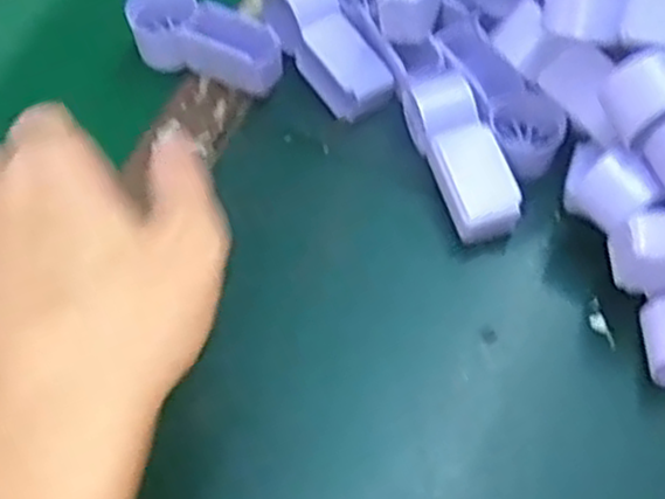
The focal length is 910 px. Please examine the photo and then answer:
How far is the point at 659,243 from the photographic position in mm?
393

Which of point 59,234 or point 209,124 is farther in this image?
point 209,124

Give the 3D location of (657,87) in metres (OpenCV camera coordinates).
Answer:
(0.148, -0.074, 0.410)

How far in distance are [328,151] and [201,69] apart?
0.306 feet

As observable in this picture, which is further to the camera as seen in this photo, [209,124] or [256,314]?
[209,124]

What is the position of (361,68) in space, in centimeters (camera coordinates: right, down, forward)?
(1.6, -10.1, 50.6)

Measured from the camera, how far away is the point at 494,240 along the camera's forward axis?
0.48 m

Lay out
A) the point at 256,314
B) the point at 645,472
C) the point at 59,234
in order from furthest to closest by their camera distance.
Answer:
1. the point at 256,314
2. the point at 645,472
3. the point at 59,234

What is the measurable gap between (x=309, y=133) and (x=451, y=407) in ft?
0.57

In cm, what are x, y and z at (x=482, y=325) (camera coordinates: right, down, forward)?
(7.6, 3.8, 45.8)

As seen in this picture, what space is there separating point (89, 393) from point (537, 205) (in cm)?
29.6

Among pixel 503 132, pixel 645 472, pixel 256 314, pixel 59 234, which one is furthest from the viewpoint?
pixel 503 132

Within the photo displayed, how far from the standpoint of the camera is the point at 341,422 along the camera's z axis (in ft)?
1.43

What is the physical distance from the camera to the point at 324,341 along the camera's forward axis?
454 mm

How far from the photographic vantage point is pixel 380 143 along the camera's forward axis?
50.7cm

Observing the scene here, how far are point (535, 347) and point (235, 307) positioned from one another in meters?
0.15

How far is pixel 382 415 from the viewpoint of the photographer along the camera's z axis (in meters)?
0.44

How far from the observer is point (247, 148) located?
50.7 cm

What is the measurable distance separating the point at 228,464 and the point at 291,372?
54 millimetres

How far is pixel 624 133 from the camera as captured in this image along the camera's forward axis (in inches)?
16.46

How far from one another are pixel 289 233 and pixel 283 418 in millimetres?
101

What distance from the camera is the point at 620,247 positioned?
0.41 metres

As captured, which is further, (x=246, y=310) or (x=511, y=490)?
(x=246, y=310)
